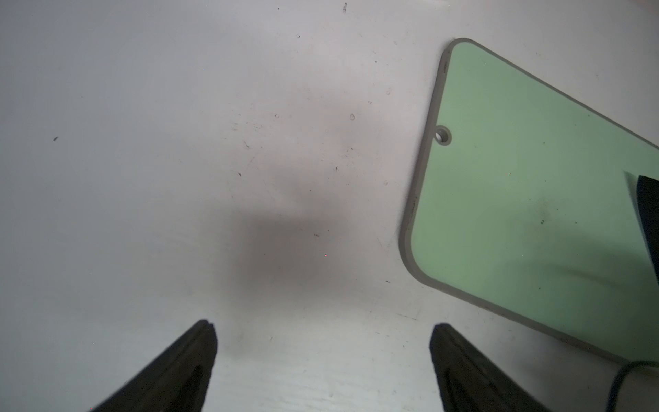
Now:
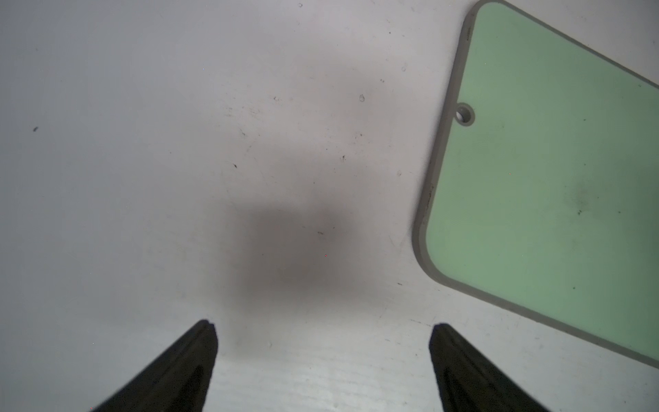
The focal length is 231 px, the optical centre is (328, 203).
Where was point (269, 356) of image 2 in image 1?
[268, 349]
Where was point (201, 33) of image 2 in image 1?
[211, 57]
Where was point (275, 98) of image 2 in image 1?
[277, 115]
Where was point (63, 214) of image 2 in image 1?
[78, 215]
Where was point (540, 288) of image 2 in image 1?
[510, 286]
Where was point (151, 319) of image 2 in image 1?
[158, 314]
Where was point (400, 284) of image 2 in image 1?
[387, 283]
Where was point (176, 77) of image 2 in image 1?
[188, 94]
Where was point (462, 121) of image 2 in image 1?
[441, 140]
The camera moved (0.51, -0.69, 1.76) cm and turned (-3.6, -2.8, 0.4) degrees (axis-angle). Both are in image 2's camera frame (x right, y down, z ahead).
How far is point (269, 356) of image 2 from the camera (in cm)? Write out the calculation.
In image 1: (268, 349)
Lens distortion: small, but non-square pixels can throw off triangulation
Estimated depth ≈ 13.7 cm
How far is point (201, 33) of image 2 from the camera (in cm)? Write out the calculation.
In image 1: (211, 57)
Lens distortion: small, but non-square pixels can throw off triangulation
Estimated depth ≈ 16.2 cm
